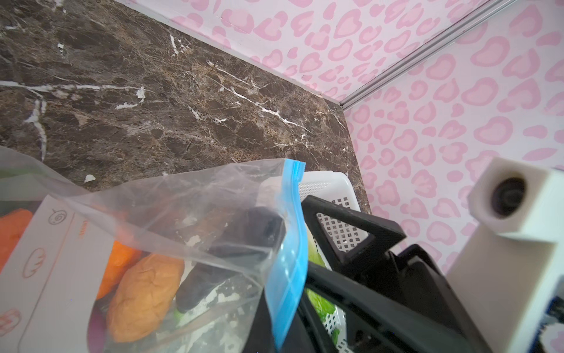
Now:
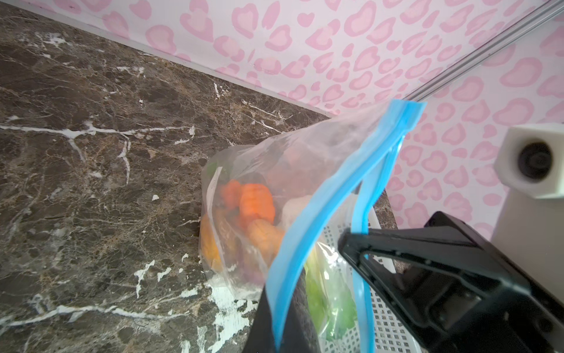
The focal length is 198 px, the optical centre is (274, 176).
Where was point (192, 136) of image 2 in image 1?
[141, 100]
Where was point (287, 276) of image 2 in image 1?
moved
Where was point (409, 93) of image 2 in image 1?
[385, 70]
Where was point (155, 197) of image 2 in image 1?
[89, 177]
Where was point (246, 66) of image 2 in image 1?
[211, 18]
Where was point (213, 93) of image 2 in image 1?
[169, 47]
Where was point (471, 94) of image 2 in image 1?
[444, 72]
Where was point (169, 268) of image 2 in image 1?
hidden
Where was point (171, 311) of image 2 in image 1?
hidden
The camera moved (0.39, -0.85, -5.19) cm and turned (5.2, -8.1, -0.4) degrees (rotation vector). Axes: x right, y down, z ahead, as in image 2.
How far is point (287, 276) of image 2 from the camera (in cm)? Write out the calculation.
Same point in image 1: it moved, so can't triangulate
Estimated depth ≈ 7.6 cm
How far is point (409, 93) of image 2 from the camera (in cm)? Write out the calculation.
Same point in image 1: (385, 70)
Lens distortion: small, but non-square pixels can throw off triangulation
Estimated depth ≈ 71.9 cm
